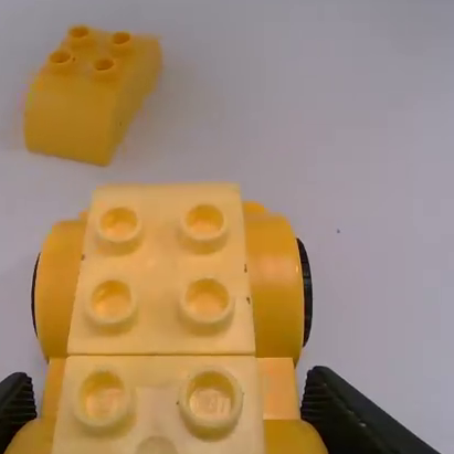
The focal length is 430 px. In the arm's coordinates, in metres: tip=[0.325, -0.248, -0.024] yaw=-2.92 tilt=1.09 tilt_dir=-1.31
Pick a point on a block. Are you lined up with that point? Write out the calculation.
Block: pixel (90, 87)
Spot straight below the gripper: (169, 394)
Offset right in the image: about -0.024 m
Offset up in the image: about 0.098 m
Image right, in the arm's axes = (cos(yaw), sin(yaw)) = (cos(-2.92), sin(-2.92)) = (-0.976, -0.220)
Image up, in the arm's axes = (-sin(yaw), cos(yaw)) = (0.220, -0.976)
Move = offset right * image right + offset up * image up = -0.024 * (-0.976, -0.220) + 0.098 * (0.220, -0.976) = (0.045, -0.090) m
Goal = tip + move = (0.325, -0.248) + (0.045, -0.090) = (0.370, -0.338) m
Distance to move = sqrt(0.045^2 + (-0.090)^2) = 0.101 m
Lined up (within 0.02 m)? 0.101 >= 0.02, so no
